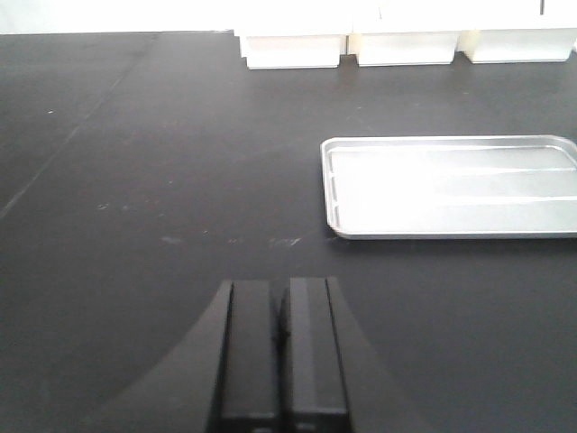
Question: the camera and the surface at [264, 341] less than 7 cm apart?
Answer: No.

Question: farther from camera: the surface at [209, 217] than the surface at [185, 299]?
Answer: Yes.

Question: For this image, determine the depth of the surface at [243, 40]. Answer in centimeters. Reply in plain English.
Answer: Somewhere near 62.3 cm.

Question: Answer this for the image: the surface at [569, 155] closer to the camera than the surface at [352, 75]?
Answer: Yes.

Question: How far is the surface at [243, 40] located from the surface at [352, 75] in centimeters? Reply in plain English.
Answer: Just about 15.9 cm.

